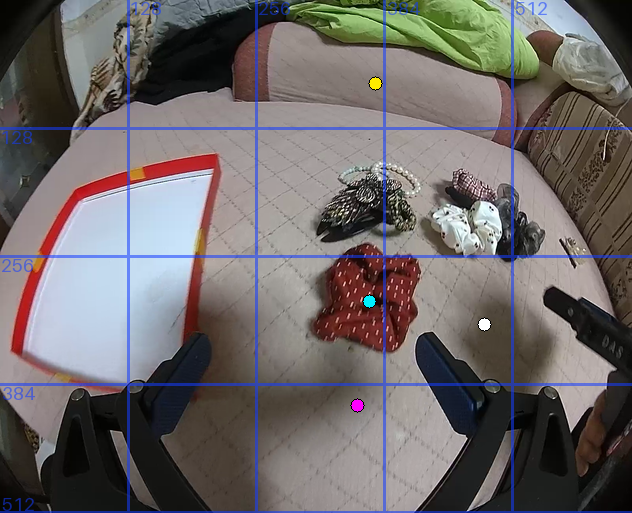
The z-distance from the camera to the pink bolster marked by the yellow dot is 43.7cm.
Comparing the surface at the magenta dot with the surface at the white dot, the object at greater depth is the surface at the white dot.
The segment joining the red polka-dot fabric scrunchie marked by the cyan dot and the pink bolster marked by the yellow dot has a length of 52.9cm.
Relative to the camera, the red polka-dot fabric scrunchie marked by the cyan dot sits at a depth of 17.4cm.
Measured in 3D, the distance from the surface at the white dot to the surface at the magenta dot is 15.2cm.
